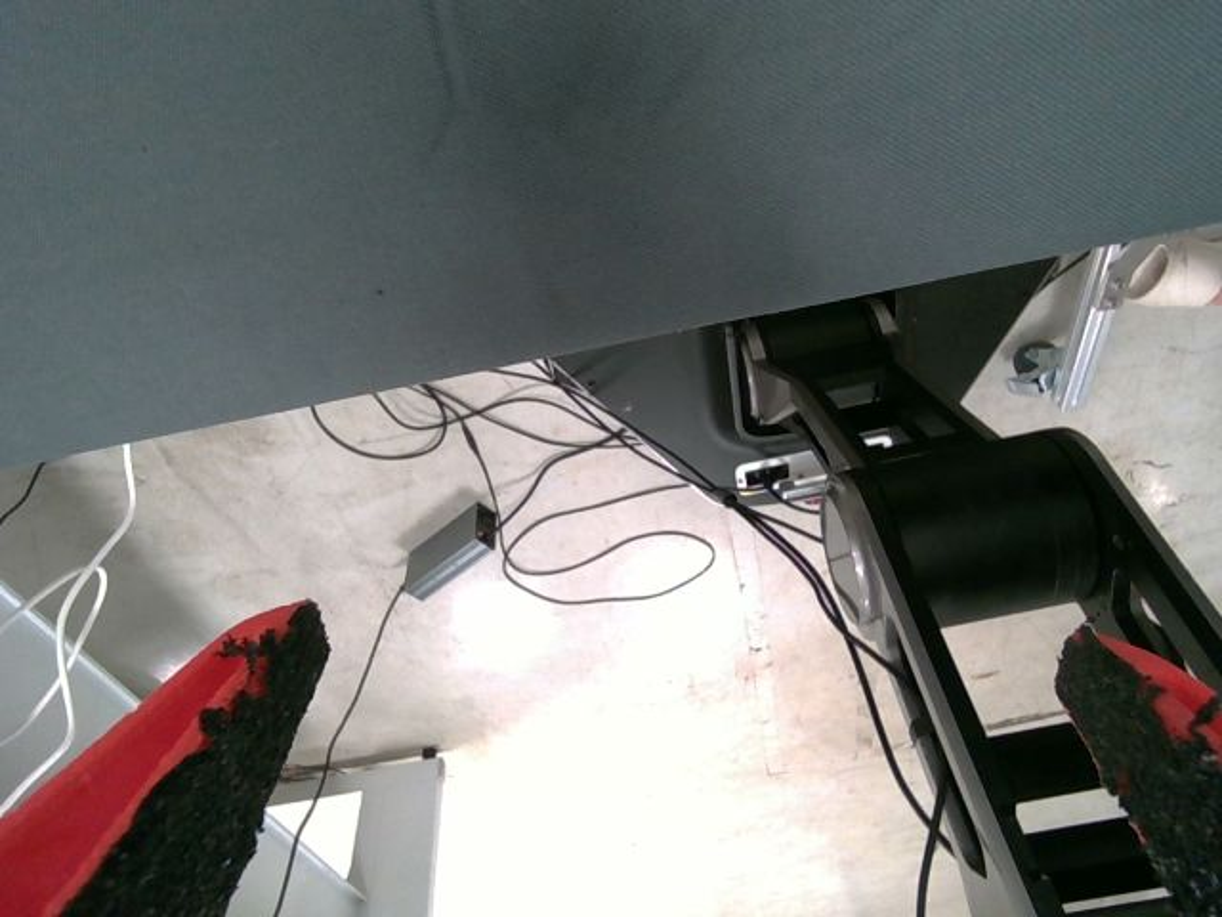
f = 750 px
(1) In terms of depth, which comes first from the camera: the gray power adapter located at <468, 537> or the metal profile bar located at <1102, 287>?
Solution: metal profile bar
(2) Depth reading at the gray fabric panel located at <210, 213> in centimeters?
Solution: 16.7
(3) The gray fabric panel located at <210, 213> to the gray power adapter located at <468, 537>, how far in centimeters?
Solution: 120.4
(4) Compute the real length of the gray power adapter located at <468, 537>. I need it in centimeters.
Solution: 21.9
